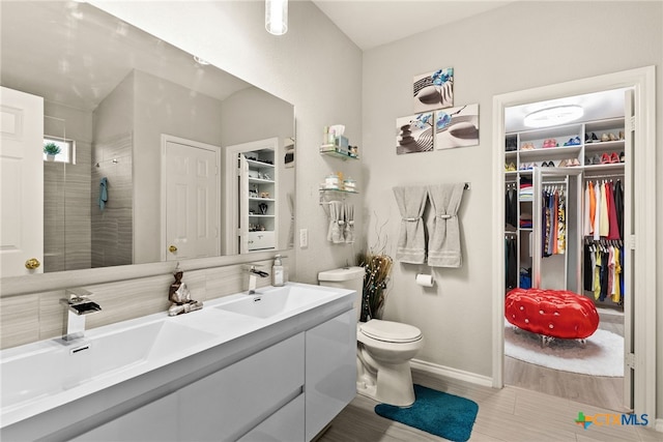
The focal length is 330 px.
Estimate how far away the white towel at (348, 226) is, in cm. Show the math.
Opposite edges: (349, 203), (349, 244)
True size ~ 32.2 cm
Apparent size = 244 - 203 = 41 px
Depth = focal length * true size / apparent size = 330 * 32.2 / 41 = 259.2 cm
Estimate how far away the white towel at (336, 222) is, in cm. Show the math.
Opposite edges: (336, 200), (335, 243)
True size ~ 32.5 cm
Apparent size = sqrt((336 - 335)**2 + (243 - 200)**2) = 43 px
Depth = focal length * true size / apparent size = 330 * 32.5 / 43 = 249.4 cm
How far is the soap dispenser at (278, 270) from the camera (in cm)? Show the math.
Opposite edges: (277, 254), (278, 286)
True size ~ 19.0 cm
Apparent size = sqrt((278 - 277)**2 + (286 - 254)**2) = 32 px
Depth = focal length * true size / apparent size = 330 * 19.0 / 32 = 195.9 cm
